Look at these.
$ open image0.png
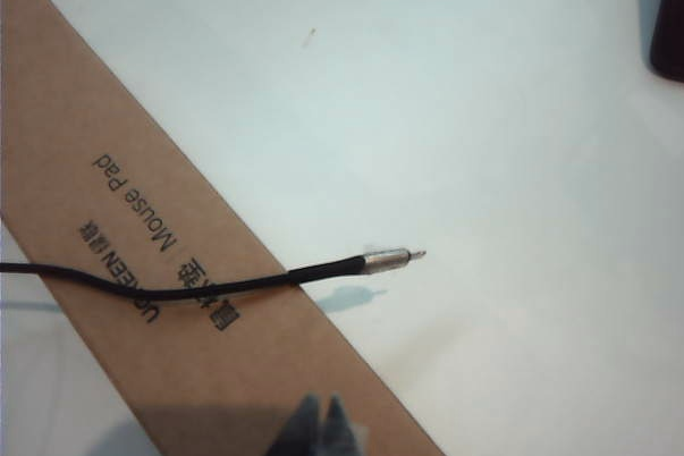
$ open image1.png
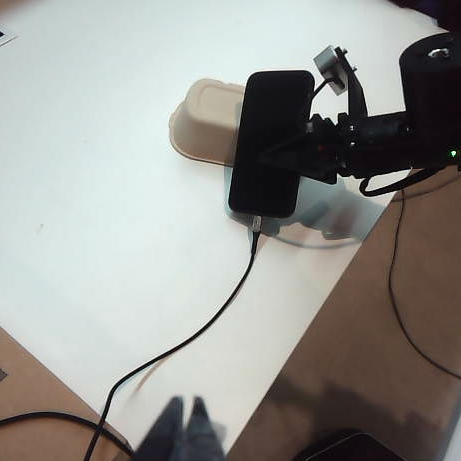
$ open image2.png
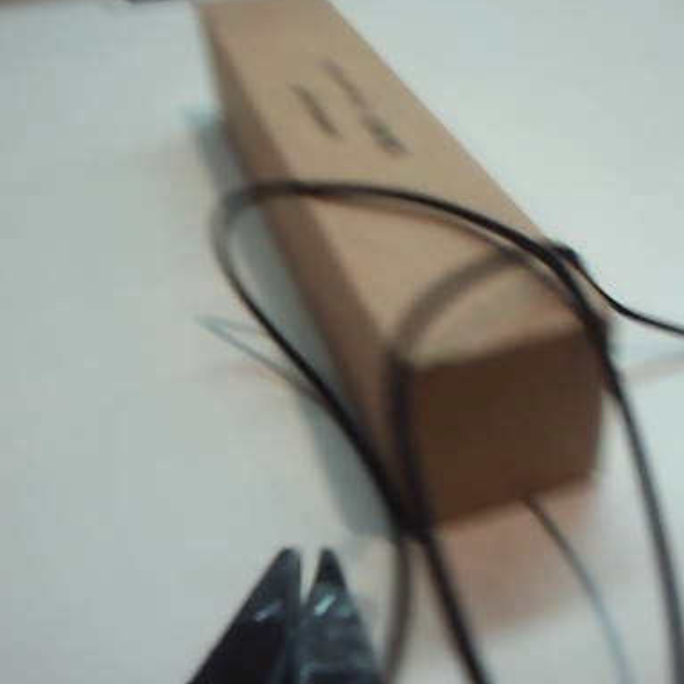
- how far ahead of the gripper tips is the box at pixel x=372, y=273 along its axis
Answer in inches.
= 5.8
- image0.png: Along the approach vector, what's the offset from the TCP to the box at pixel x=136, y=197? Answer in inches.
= 4.2
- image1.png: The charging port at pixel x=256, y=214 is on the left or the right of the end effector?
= right
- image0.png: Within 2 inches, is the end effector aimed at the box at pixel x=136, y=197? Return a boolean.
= False
